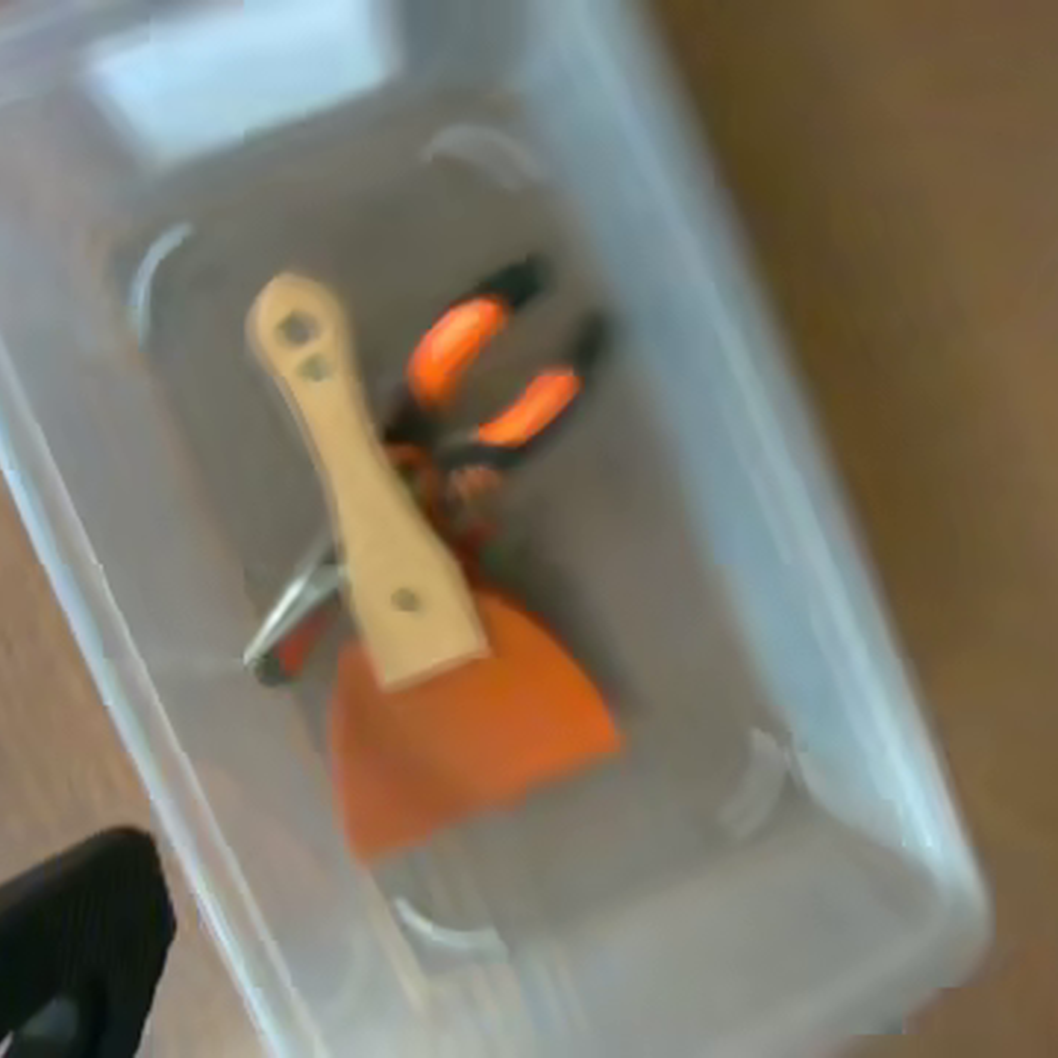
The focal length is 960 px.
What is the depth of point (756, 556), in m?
0.369
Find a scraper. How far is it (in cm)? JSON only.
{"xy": [362, 486], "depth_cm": 31.1}
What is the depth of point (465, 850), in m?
0.350
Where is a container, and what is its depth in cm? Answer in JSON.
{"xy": [841, 630], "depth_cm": 37.5}
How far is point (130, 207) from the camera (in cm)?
33.5
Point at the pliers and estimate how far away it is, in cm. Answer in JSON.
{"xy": [456, 351], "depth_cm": 34.9}
